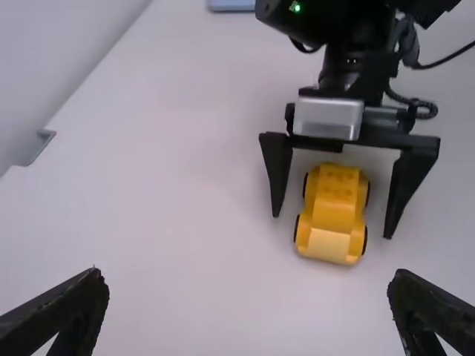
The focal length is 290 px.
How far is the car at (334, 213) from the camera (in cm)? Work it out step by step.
Physical size ≈ 8.6 cm
Edge pixels: (326, 261), (343, 165)
Apparent size = sqrt((343 - 326)^2 + (261 - 165)^2) = 97 px
Depth = focal length * physical size / apparent size = 290 * 8.6 / 97 = 25.7 cm
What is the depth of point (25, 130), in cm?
43.5
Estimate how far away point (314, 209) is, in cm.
24.5
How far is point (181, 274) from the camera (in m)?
0.276
